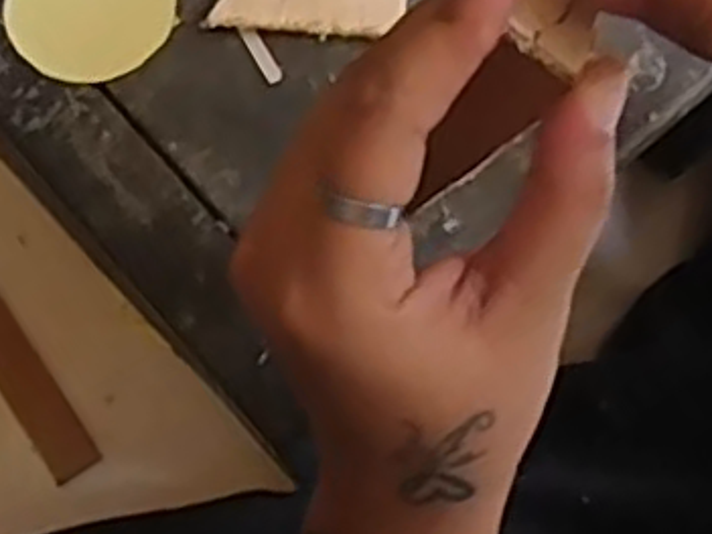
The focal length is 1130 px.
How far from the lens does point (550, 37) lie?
0.702 ft

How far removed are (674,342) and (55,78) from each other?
27.7cm

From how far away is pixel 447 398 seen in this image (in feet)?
0.742

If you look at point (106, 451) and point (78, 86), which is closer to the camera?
point (78, 86)

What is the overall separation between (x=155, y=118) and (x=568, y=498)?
0.224 meters

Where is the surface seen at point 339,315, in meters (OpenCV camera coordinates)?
(-0.003, 0.009, 0.211)

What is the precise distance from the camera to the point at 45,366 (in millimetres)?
538

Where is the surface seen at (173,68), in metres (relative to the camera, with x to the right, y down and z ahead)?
(-0.058, -0.064, 0.359)

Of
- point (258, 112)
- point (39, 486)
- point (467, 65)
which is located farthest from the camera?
point (39, 486)

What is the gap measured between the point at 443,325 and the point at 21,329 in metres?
0.366

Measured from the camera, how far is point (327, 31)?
359mm

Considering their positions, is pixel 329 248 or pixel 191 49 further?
pixel 191 49

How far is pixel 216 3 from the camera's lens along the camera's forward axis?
1.197 feet

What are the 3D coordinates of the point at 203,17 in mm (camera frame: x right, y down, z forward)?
(-49, -81, 363)

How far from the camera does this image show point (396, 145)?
0.674 feet

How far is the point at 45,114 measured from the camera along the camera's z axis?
0.354 meters

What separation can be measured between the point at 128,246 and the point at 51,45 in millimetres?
73

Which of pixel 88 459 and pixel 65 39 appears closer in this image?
pixel 65 39

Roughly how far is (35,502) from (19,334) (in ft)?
0.267

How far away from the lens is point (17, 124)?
353 mm

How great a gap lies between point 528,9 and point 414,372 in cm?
7.3

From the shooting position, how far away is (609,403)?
47.3cm

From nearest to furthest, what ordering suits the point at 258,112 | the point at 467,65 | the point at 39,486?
1. the point at 467,65
2. the point at 258,112
3. the point at 39,486
